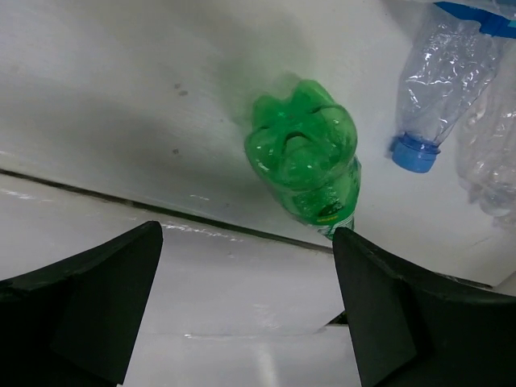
Would moving the green bottle located at (x=301, y=141) rightward in the camera view bring it horizontally closer to the blue-capped bottle located at (x=454, y=60)?
1) no 2) yes
2) yes
If the robot kept only the left half of the image, would the blue-capped bottle located at (x=454, y=60) still be visible?
1) yes 2) no
2) no
